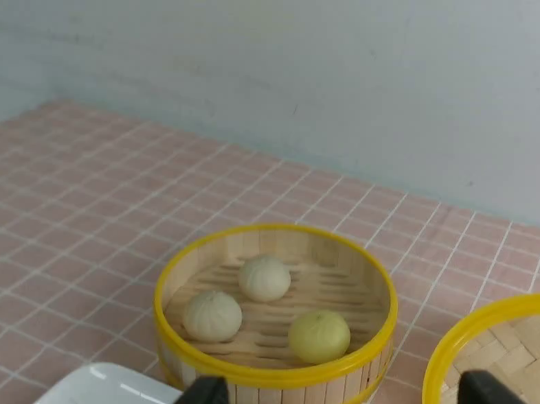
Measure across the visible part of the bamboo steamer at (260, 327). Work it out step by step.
True size ≈ 20.3 cm
Endpoints: (157, 327), (394, 327)
Apparent size = 394 - 157 = 237 px
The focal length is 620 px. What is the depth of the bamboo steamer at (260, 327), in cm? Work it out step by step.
Depth = focal length · true size / apparent size = 620 · 20.3 / 237 = 53.1 cm
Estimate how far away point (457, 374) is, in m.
0.56
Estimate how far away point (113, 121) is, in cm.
102.4
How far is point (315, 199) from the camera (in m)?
0.84
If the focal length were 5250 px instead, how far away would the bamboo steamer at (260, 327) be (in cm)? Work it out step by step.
Depth = focal length · true size / apparent size = 5250 · 20.3 / 237 = 449.7 cm
